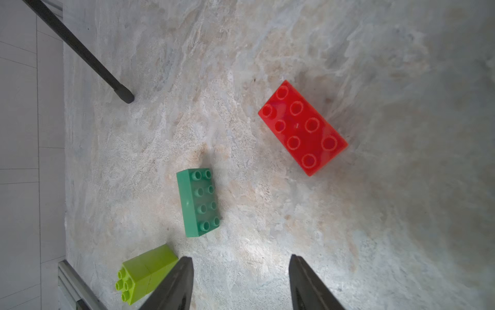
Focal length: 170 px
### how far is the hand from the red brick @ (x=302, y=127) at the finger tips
Around 9.3 cm to the red brick @ (x=302, y=127).

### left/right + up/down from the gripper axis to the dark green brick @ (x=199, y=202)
Move 4.3 cm to the left and 2.4 cm down.

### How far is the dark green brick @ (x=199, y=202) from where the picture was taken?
Close to 17.8 cm.

